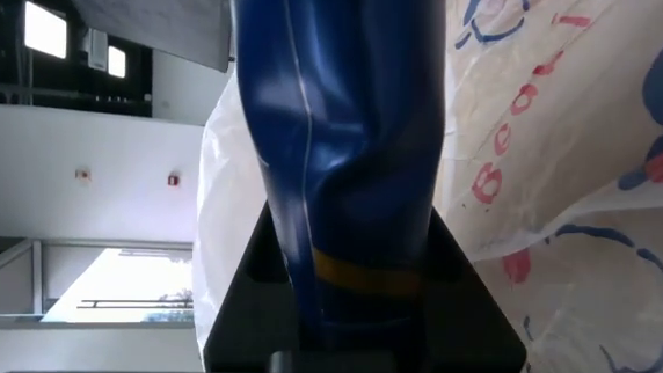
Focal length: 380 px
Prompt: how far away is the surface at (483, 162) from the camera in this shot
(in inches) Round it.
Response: I'd estimate 6 in.

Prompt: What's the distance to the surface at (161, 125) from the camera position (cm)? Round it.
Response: Looks like 315 cm.

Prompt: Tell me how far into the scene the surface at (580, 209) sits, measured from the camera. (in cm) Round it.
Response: I'd say 11 cm.

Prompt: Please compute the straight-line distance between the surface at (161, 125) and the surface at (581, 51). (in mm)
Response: Looks like 3432 mm.

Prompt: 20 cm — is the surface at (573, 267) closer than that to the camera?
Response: Yes.

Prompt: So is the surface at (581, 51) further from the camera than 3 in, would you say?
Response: Yes.

